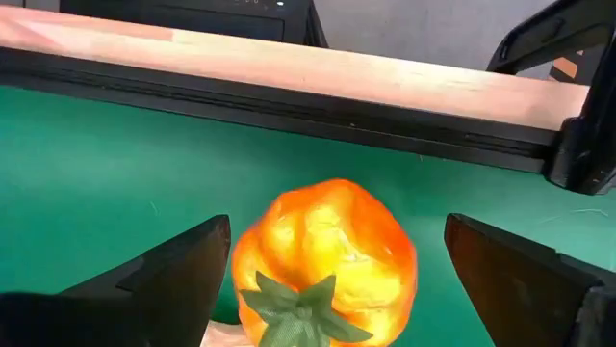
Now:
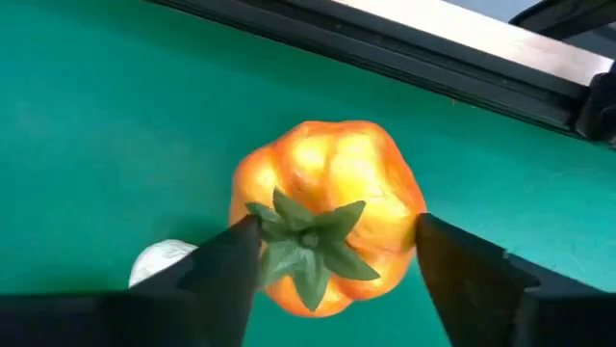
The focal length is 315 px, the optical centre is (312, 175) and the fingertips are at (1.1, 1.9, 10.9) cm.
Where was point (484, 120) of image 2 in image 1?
[458, 172]
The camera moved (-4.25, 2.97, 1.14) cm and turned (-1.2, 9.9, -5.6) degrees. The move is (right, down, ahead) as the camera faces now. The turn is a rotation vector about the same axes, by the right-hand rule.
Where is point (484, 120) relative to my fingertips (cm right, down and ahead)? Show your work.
Same point in image 1: (458, 172)
Lens distortion: small
Corrected for the turn = (458, 172) rotated by (1.2, -9.9, 5.6) degrees = (396, 177)
Parallax in x = 396 - 484 = -88 px
Pixels from centre = 396 - 312 = 84 px
Depth = (focal length × move right - pixels from centre × move ahead) / parallax = (315 × (-4.25) - 84 × 1.14) / (-88) = (-1338.75 - 95.76) / (-88) = -1434.51 / (-88) = 16.3 cm
Right of the camera = (x - centre x) × depth / focal length = (484 - 312) × 16.3 / 315 = 8.9 cm
Down from the camera = (y - centre y) × depth / focal length = (120 - 175) × 16.3 / 315 = -2.8 cm
Offset = (right, down, depth) - fingertips = (8.9, -2.8, 16.3) - (1.1, 1.9, 10.9) = (7.8, -4.7, 5.4) cm
Would closing now pinch that exact spot? no
